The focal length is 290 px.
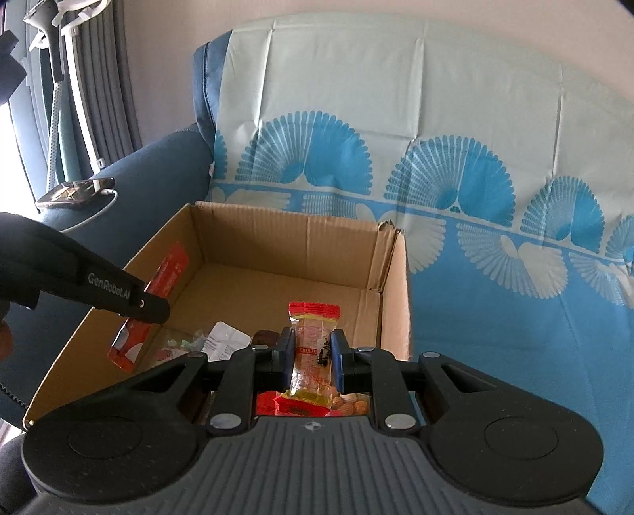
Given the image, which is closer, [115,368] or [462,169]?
[115,368]

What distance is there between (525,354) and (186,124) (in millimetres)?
1042

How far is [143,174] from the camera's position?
1.457ft

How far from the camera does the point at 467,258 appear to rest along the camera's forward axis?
477mm

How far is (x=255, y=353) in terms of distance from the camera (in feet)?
0.309

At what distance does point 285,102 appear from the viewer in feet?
1.723

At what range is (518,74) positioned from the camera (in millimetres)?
397

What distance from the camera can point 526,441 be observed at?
0.042 meters

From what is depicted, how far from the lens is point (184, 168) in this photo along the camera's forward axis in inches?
20.47

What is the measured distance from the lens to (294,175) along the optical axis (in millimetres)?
562

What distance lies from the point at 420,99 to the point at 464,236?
274 mm

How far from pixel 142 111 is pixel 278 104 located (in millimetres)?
638

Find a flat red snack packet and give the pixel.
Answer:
(167,273)

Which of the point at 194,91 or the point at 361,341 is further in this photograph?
the point at 194,91

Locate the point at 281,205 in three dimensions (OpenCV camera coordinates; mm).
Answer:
(-62, -118, 555)

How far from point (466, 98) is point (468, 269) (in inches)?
12.95

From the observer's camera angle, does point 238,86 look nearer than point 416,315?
No

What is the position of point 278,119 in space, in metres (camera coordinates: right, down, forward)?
(-0.071, -0.294, 0.538)
